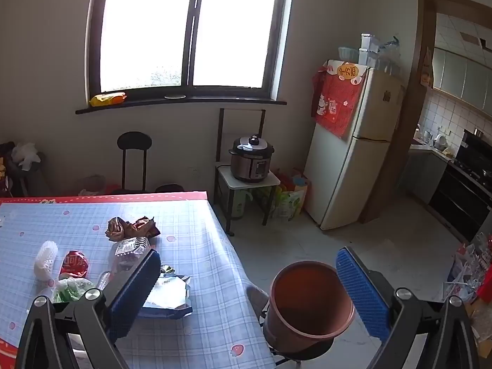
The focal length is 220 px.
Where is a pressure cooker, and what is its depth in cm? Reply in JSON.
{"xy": [250, 153], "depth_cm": 139.2}
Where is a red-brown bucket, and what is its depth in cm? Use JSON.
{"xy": [311, 307], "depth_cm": 67.3}
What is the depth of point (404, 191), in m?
2.657
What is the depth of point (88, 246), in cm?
52.3
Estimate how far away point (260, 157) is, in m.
1.410
